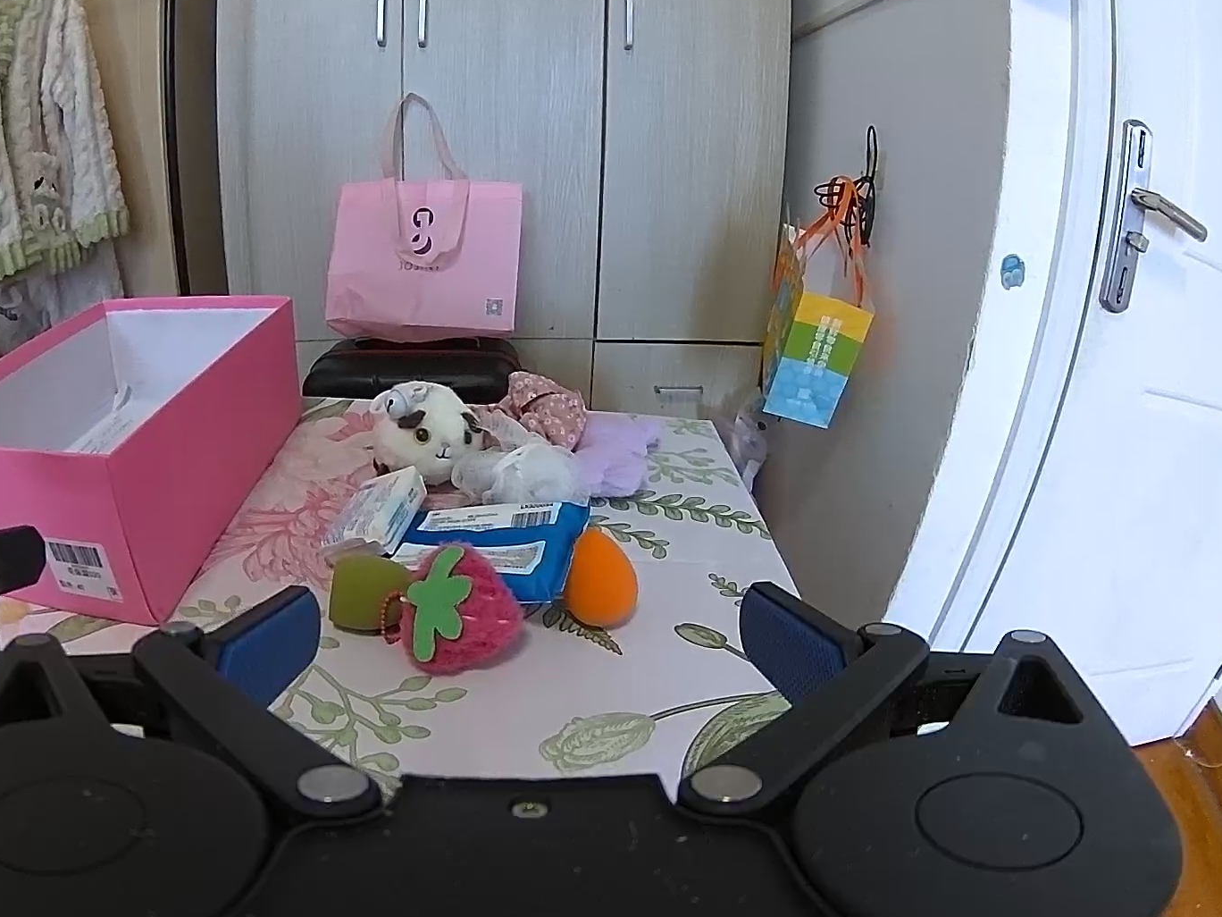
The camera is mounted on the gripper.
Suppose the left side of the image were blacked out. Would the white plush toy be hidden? Yes.
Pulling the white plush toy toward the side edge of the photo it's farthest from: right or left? Right.
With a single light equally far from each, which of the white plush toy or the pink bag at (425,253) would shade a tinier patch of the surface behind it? The white plush toy.
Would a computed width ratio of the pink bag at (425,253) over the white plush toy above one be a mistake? No.
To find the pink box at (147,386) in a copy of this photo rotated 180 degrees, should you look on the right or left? Right.
